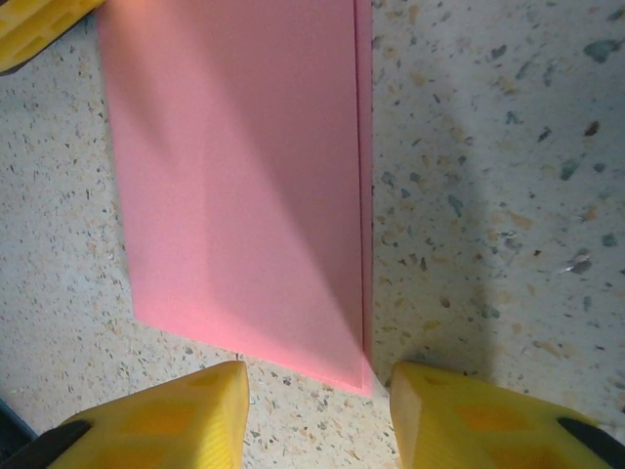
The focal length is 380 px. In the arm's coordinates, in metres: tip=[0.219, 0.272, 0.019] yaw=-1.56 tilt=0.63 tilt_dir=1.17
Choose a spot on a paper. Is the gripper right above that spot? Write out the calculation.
Paper: at (244, 186)
Where the gripper would land: (340, 362)
Error right in the picture ≈ -0.030 m
Error up in the picture ≈ 0.045 m
Picture right, in the arm's axes = (cos(yaw), sin(yaw)) = (cos(-1.56), sin(-1.56)) = (0.011, -1.000)
Picture up, in the arm's axes = (-sin(yaw), cos(yaw)) = (1.000, 0.011)
Move = error right · picture right + error up · picture up = -0.030 · (0.011, -1.000) + 0.045 · (1.000, 0.011) = (0.045, 0.030) m
New position = tip + move = (0.219, 0.272) + (0.045, 0.030) = (0.264, 0.302) m
Length of the move = √(0.045² + 0.030²) = 0.054 m
Lined up (within 0.02 m)? 0.054 ≥ 0.02, so no
